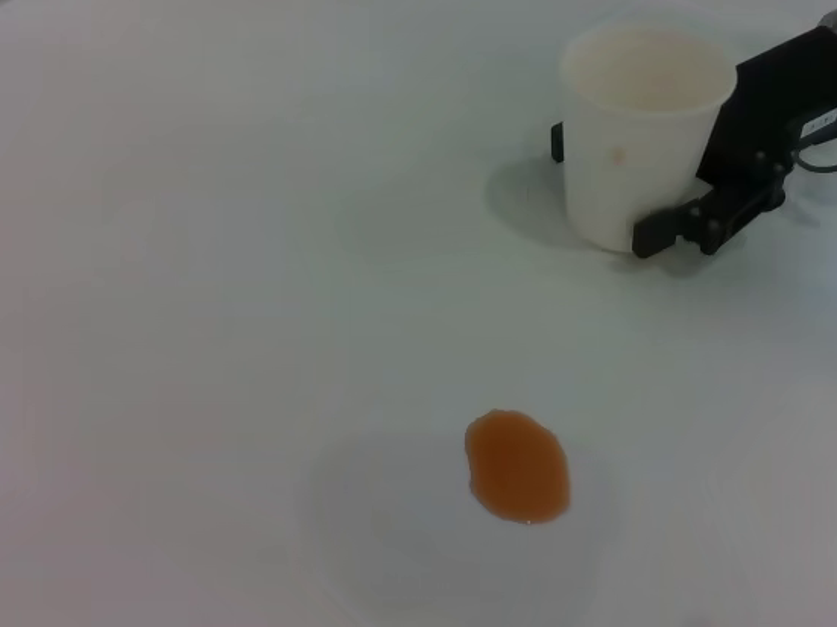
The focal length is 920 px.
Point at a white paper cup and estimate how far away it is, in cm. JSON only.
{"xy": [640, 126], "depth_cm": 36.7}
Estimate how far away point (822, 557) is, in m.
0.311
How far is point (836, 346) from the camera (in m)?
0.396
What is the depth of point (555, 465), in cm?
32.4
